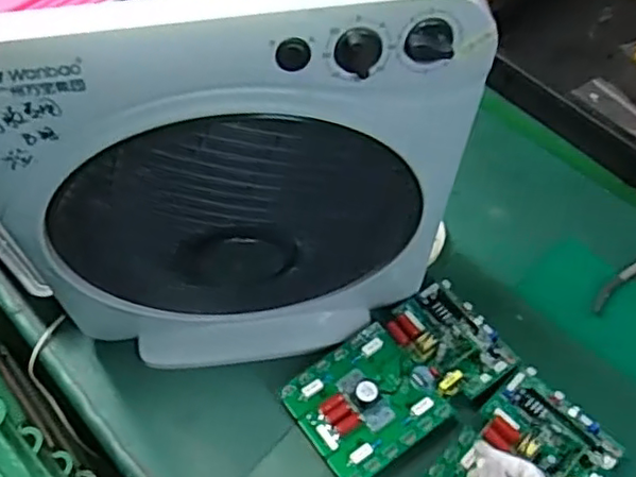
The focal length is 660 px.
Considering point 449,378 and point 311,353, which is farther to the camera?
point 311,353

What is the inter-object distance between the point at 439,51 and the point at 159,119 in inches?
7.42

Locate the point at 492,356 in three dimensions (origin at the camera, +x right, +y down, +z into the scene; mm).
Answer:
(180, 122, 695)

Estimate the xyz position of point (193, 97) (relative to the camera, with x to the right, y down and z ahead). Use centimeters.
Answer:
(-8.2, -9.3, 43.3)

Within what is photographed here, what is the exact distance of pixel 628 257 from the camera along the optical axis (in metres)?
0.797

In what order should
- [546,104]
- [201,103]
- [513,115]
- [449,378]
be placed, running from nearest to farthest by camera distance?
[201,103]
[449,378]
[546,104]
[513,115]

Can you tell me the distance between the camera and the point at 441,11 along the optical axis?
415 mm

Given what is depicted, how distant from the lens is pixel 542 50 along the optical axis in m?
0.953

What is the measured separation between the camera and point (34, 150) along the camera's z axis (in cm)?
44.6

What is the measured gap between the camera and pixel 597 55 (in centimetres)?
95.6

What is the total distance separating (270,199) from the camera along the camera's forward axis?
51.6 centimetres

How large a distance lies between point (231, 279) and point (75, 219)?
0.500ft

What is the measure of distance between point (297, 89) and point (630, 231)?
56.1cm

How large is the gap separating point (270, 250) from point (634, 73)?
647 millimetres

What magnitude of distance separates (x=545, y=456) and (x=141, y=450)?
40.1 centimetres

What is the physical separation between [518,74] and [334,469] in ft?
1.798

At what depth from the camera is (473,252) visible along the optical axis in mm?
810

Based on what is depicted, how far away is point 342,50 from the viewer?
42.0 centimetres

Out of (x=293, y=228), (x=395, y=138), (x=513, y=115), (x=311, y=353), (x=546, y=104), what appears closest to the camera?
(x=395, y=138)

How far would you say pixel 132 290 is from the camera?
633 millimetres

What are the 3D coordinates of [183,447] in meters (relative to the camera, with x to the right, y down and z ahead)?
(-0.141, 0.219, 0.686)

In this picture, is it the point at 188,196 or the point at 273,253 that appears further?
the point at 273,253
